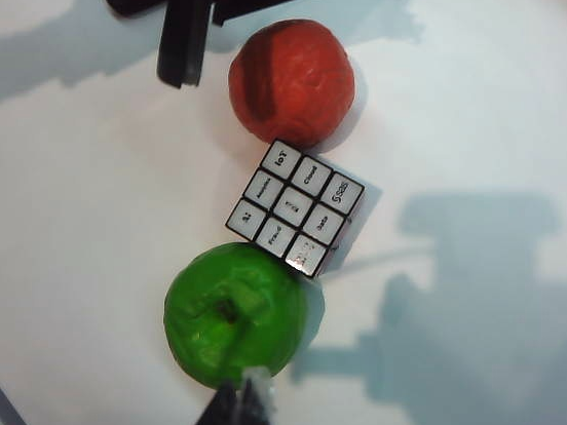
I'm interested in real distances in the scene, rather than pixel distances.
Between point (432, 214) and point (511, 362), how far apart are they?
0.099 metres

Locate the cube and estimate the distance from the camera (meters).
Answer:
(296,207), 0.252 meters

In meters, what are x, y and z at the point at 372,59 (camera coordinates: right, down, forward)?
(0.059, -0.102, 0.309)

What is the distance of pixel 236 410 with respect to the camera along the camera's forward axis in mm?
91

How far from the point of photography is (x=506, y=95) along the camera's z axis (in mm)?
294

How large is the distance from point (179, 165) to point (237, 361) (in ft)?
0.482

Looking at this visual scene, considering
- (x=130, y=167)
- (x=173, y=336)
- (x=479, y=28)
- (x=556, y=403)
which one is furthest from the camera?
(x=130, y=167)

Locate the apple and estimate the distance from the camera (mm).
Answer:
[235, 314], 242 mm

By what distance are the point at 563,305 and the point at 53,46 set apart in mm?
388

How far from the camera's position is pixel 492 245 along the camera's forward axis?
11.38 inches

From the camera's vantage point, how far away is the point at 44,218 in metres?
0.339

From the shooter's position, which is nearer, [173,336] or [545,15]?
[173,336]

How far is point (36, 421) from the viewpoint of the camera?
12.92 inches

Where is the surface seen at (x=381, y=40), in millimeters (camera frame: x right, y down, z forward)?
(65, -114, 309)

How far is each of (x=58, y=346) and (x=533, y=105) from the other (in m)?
0.354

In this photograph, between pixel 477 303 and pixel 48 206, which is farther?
pixel 48 206

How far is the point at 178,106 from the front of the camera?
328mm

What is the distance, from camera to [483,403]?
0.928 feet

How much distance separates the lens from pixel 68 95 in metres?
0.343
